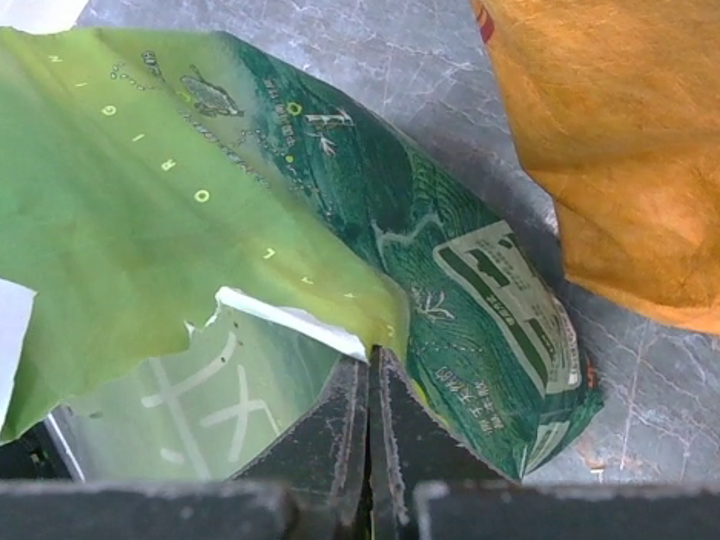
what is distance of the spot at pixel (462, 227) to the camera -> Approximately 11 inches.
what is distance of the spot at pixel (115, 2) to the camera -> Approximately 20 inches.
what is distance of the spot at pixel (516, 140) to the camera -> Approximately 10 inches.
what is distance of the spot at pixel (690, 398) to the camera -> Approximately 12 inches.
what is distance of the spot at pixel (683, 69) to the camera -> Approximately 6 inches.
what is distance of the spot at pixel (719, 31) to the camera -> Approximately 5 inches.
